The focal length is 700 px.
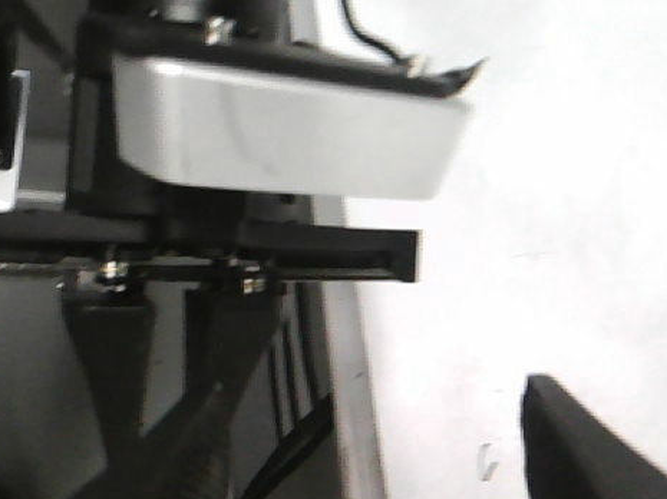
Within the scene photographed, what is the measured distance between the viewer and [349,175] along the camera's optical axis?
14.5cm

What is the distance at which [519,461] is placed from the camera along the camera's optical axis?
302 millimetres

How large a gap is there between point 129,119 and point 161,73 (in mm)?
17

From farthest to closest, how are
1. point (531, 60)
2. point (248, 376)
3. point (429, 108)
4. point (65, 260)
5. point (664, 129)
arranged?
point (531, 60) → point (664, 129) → point (248, 376) → point (65, 260) → point (429, 108)

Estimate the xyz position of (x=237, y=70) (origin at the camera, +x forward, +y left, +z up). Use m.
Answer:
(0.125, 0.017, 0.032)

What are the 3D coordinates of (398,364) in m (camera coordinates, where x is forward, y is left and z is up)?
(0.351, -0.032, -0.058)

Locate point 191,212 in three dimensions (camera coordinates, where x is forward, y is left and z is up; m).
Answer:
(0.193, 0.038, 0.010)

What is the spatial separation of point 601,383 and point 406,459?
0.314ft

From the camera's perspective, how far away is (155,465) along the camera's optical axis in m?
0.088

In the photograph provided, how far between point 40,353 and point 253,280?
1.165m

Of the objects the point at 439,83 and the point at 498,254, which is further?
the point at 498,254

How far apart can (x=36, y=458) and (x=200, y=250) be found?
1100 mm

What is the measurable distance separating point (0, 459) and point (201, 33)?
118.7cm

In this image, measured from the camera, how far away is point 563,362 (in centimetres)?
30.8

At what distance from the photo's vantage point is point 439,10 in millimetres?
432

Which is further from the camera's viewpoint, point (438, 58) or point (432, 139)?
point (438, 58)

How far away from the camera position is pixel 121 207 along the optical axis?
18.8 centimetres

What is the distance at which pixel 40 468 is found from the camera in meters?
1.155

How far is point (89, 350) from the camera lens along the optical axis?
0.192 meters

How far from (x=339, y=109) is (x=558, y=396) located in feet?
0.221

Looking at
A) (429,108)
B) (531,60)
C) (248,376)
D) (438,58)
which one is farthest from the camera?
(438,58)

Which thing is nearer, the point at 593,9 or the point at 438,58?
the point at 593,9

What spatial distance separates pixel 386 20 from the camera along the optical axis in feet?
1.488
